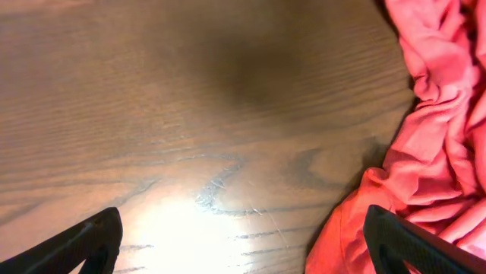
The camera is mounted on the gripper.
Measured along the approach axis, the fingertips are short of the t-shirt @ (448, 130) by 6 in.
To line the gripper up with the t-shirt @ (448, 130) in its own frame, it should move 8 in to the right and 1 in down.
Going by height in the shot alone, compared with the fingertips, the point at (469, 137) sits higher.
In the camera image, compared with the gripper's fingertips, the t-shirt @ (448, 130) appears higher.
